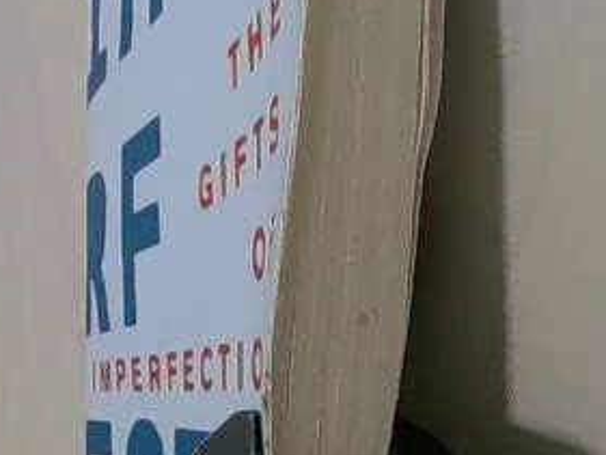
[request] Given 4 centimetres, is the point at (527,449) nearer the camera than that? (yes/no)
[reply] No.
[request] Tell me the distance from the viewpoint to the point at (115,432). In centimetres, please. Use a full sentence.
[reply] In this image, the depth of the point at (115,432) is roughly 17.6 centimetres.
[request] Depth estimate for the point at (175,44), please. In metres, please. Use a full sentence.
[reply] The point at (175,44) is at a depth of 0.154 metres.
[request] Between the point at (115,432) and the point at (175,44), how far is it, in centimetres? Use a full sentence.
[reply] The straight-line distance between the point at (175,44) and the point at (115,432) is 7.8 centimetres.
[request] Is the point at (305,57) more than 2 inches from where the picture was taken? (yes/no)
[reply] Yes.
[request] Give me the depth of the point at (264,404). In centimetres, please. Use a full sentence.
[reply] The point at (264,404) appears at a camera distance of 8.5 centimetres.
